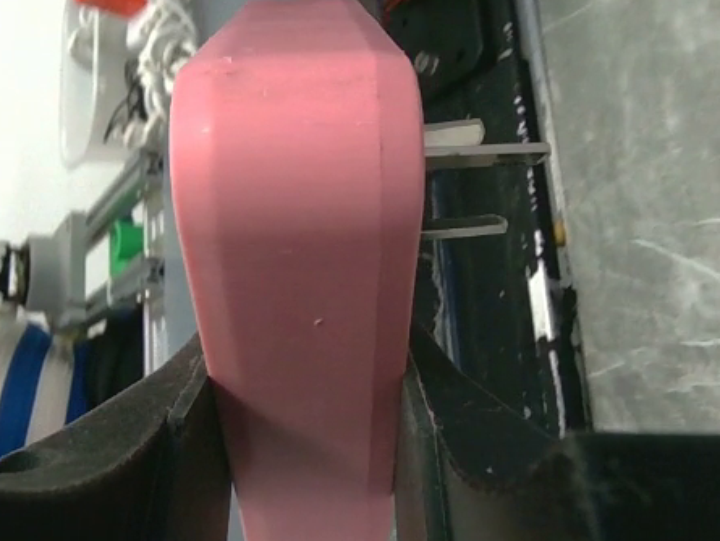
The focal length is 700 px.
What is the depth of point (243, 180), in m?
0.082
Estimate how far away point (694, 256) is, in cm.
24.9
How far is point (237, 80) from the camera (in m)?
0.083
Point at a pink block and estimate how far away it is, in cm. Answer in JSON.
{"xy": [296, 114], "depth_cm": 8.2}
